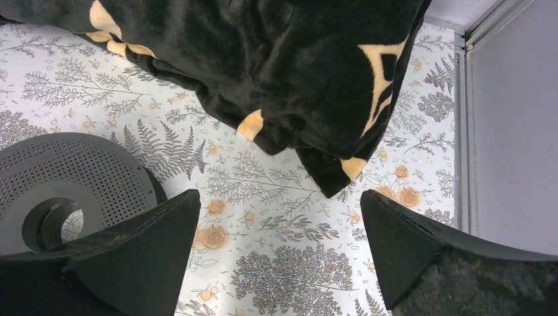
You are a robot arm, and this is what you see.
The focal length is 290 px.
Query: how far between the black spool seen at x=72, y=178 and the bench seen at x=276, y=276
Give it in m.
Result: I'd say 0.256 metres.
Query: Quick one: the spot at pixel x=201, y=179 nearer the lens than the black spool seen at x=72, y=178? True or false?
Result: False
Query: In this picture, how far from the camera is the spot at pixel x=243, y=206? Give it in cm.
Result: Its depth is about 37.9 centimetres.
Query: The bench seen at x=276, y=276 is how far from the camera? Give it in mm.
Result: Looks like 357 millimetres.
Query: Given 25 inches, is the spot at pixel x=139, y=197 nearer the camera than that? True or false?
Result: True
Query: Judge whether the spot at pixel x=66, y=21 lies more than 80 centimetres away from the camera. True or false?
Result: False
